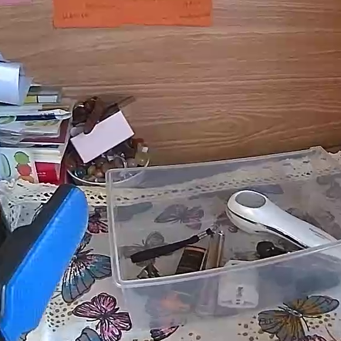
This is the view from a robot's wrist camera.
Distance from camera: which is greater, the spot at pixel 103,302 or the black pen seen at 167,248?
Farther: the black pen seen at 167,248

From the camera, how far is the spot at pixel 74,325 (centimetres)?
Its depth is about 29.0 centimetres.

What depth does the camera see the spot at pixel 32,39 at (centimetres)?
41.5 centimetres, roughly.

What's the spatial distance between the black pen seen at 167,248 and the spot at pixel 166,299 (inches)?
Approximately 4.2 inches.

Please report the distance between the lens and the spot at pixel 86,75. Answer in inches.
Somewhere near 17.8 inches.

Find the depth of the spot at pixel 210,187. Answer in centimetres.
The camera is 46.2 centimetres from the spot at pixel 210,187.

